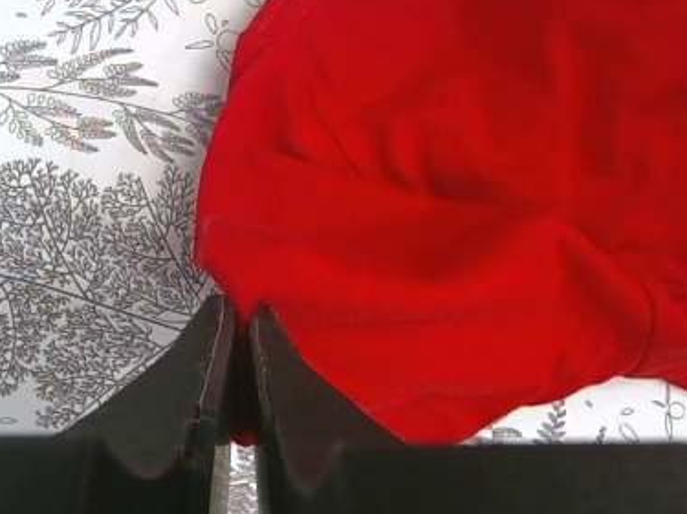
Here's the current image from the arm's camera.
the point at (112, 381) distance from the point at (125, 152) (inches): 3
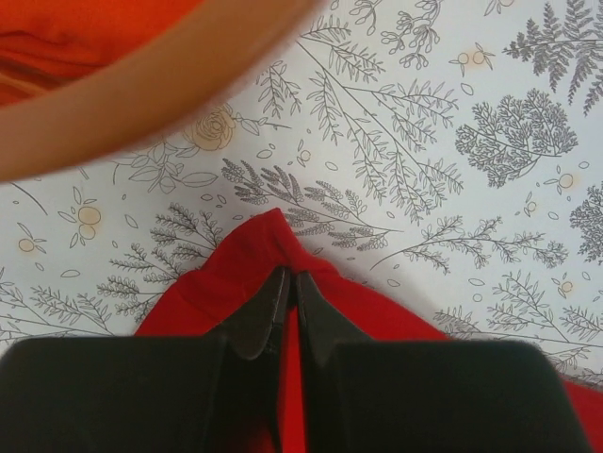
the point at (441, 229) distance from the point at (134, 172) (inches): 7
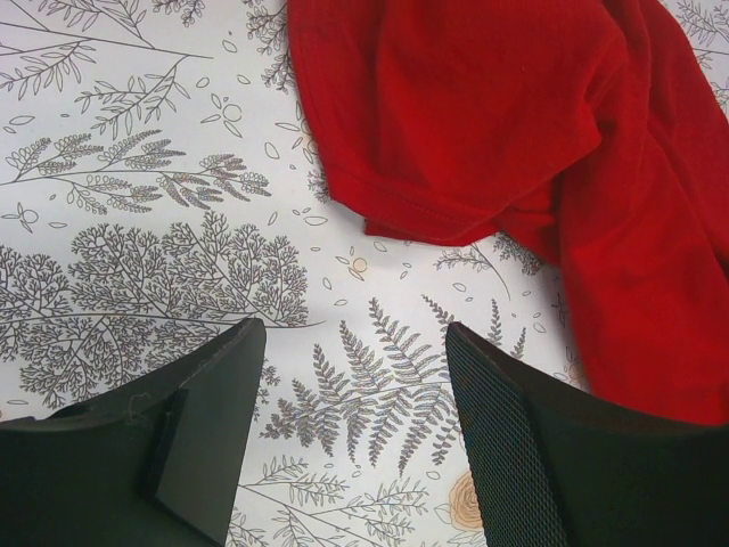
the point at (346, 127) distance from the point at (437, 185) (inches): 2
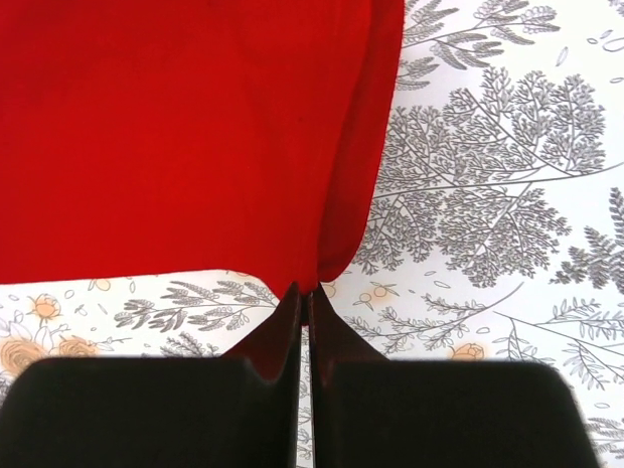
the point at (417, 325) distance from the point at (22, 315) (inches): 10
